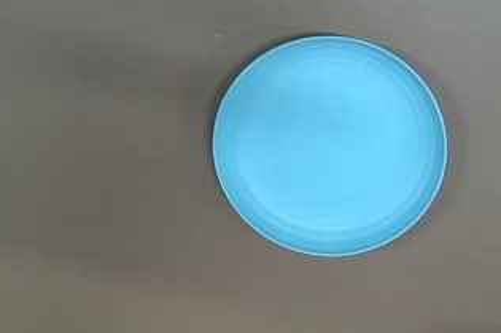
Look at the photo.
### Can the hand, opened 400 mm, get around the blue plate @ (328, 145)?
yes

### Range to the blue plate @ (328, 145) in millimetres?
approx. 541 mm

